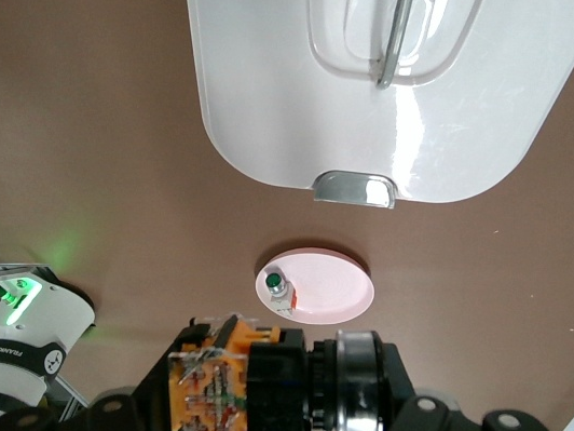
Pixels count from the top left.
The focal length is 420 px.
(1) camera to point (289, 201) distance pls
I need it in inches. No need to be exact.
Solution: approx. 22 in
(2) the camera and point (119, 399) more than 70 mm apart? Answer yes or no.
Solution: yes
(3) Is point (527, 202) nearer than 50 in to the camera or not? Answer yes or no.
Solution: yes
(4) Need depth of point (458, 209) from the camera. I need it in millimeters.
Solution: approx. 526 mm
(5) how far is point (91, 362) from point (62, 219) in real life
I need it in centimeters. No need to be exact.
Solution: approx. 47 cm
